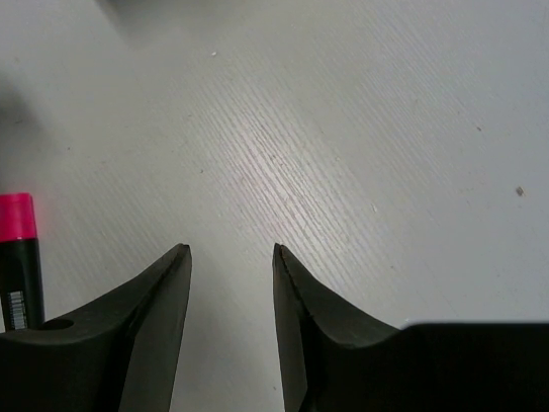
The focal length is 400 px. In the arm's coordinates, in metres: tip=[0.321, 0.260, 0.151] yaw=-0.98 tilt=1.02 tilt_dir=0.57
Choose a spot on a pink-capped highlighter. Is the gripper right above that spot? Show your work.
Pink-capped highlighter: at (15, 256)
Going straight down, the gripper lands at: (232, 259)
Error right in the image ≈ -0.147 m
Error up in the image ≈ 0.000 m
Image right, in the arm's axes = (cos(yaw), sin(yaw)) = (cos(-0.98), sin(-0.98)) = (0.557, -0.830)
Image up, in the arm's axes = (-sin(yaw), cos(yaw)) = (0.830, 0.557)
Move = error right × image right + error up × image up = -0.147 × (0.557, -0.830) + 0.000 × (0.830, 0.557) = (-0.082, 0.122) m
Goal = tip + move = (0.321, 0.260) + (-0.082, 0.122) = (0.239, 0.382) m
Length of the move = √((-0.082)² + 0.122²) = 0.147 m
Lined up (within 0.02 m)? 0.147 ≥ 0.02, so no
